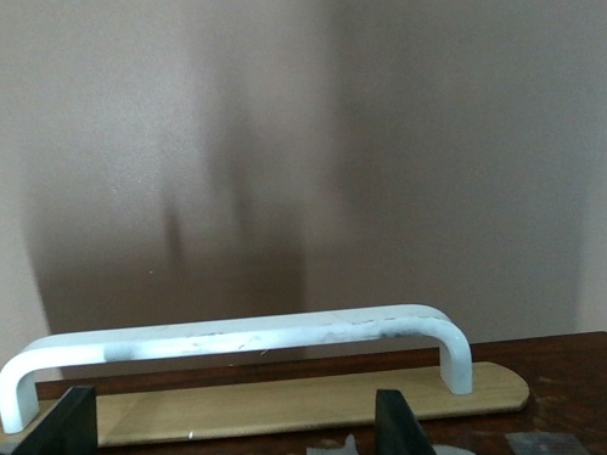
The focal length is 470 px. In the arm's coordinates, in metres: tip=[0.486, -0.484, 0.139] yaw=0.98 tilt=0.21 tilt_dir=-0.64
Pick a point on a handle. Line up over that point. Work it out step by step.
Handle: at (237, 340)
Going straight down, the gripper lands at: (250, 253)
Error right in the picture: about 0.001 m
Error up in the picture: about 0.019 m (as if seen from straight overhead; perspective puts the point's pixel below the landing spot)
Picture right, in the arm's axes = (cos(yaw), sin(yaw)) = (cos(0.98), sin(0.98)) = (0.557, 0.830)
Picture up, in the arm's axes = (-sin(yaw), cos(yaw)) = (-0.830, 0.557)
Move = error right * picture right + error up * picture up = 0.001 * (0.557, 0.830) + 0.019 * (-0.830, 0.557) = (-0.015, 0.011) m
Target = tip + move = (0.486, -0.484) + (-0.015, 0.011) = (0.471, -0.473) m
Distance to move = sqrt((-0.015)^2 + 0.011^2) = 0.019 m
Lined up before the move (within 0.02 m)? 0.019 < 0.02, so yes
